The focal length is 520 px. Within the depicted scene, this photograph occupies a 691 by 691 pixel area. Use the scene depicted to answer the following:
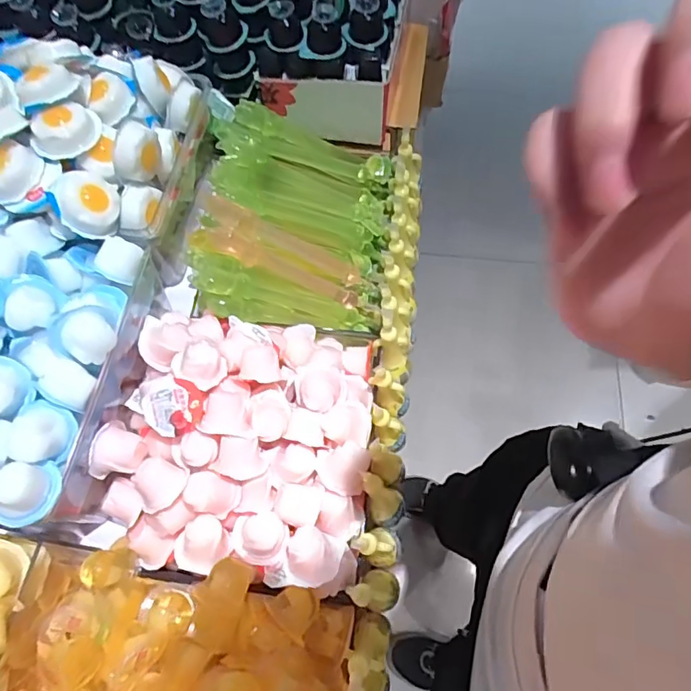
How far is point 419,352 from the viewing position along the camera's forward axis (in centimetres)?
164.3

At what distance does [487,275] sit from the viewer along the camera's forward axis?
1822 millimetres

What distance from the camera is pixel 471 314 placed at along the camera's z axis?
169.3 cm

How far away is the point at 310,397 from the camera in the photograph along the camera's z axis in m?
0.57

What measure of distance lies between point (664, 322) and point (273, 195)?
0.59 metres

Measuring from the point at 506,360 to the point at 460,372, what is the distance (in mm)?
147

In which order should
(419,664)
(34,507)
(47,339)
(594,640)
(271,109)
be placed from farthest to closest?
1. (419,664)
2. (271,109)
3. (47,339)
4. (34,507)
5. (594,640)

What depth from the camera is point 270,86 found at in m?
0.72

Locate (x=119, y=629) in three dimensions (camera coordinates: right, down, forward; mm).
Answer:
(-215, 271, 499)

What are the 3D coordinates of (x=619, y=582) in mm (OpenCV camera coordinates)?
(168, 146, 323)

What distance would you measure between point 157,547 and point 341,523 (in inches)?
7.80

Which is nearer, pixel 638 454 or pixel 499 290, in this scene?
pixel 638 454

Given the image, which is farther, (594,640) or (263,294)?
(263,294)

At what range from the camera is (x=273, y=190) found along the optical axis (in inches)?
27.77

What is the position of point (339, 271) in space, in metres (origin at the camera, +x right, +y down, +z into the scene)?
(-0.009, -0.100, 0.715)

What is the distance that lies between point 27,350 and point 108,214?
164mm

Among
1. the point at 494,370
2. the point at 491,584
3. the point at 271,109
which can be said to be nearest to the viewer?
the point at 491,584

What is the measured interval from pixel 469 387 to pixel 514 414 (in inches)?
6.12

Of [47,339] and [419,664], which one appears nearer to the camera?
[47,339]

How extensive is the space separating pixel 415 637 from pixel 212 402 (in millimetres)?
1078

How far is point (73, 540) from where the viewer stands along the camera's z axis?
58.9 centimetres

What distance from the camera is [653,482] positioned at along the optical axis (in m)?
0.37

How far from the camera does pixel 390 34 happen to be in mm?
739
